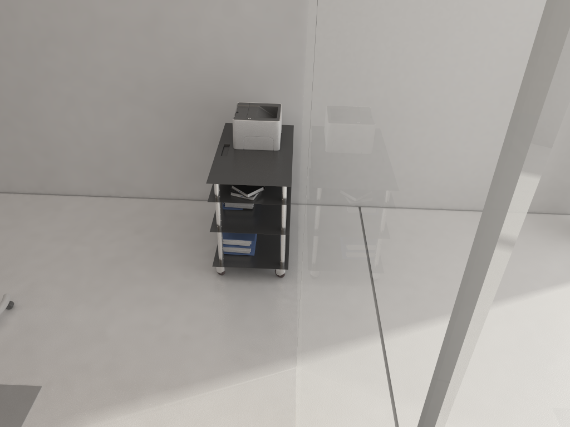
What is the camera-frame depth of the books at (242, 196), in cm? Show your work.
Opposite edges: (230, 194), (257, 196)
Physical span across the line of sight ≈ 19.1 cm
Span in pixels = sqrt((257 - 230)^2 + (196 - 194)^2) = 27 px
Focal length ≈ 490 px
Distance from the camera = focal length * physical span / span in pixels = 490 * 19.1 / 27 = 346.6 cm
